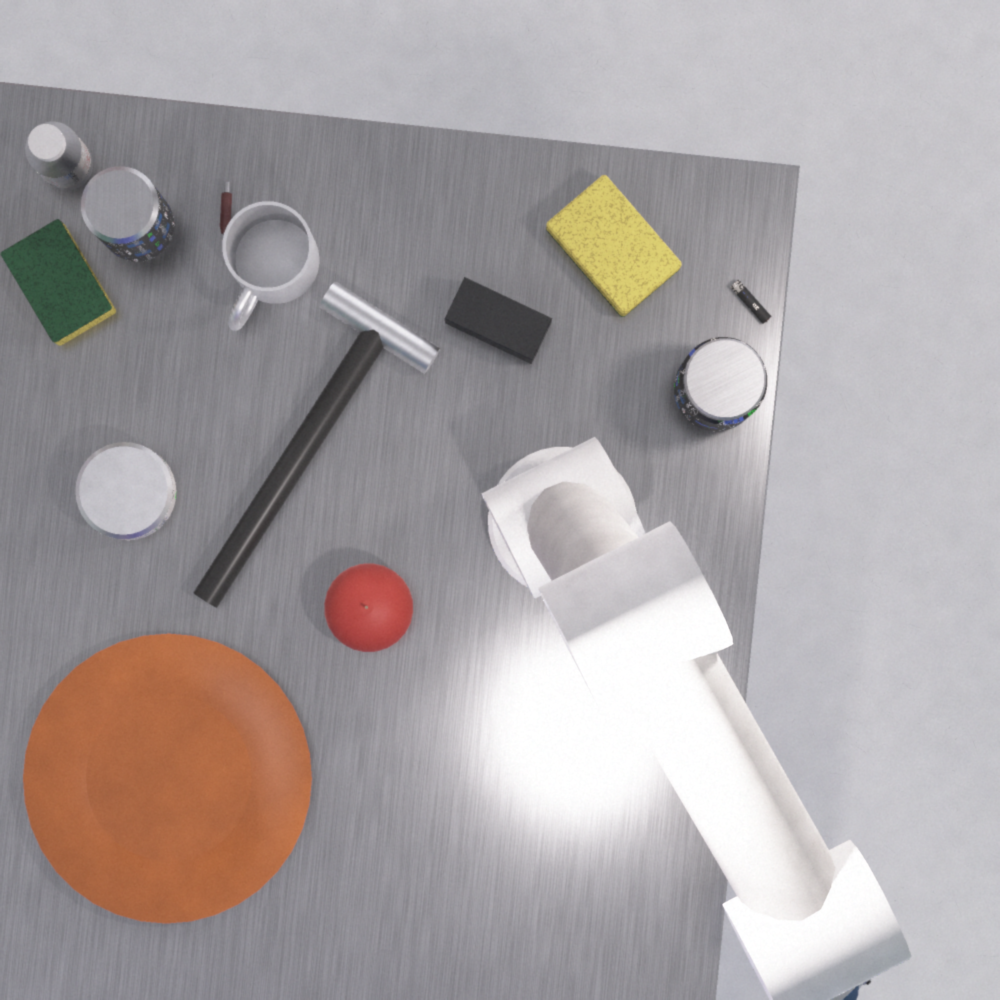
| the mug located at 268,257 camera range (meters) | 2.5 |
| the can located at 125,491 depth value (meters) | 2.4 |
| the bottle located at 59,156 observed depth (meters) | 2.4 |
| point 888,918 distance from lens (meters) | 2.0 |
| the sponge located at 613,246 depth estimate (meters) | 2.4 |
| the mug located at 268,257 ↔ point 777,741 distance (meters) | 1.1 |
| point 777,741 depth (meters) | 3.2 |
